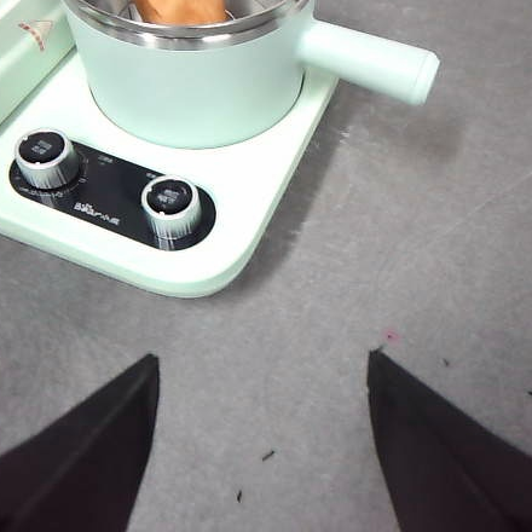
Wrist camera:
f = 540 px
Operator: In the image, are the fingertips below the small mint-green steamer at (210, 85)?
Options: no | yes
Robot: yes
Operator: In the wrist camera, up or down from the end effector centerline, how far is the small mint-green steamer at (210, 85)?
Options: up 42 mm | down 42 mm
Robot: up 42 mm
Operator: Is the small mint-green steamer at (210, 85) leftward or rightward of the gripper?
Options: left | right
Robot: left
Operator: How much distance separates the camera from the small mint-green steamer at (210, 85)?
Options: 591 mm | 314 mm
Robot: 314 mm
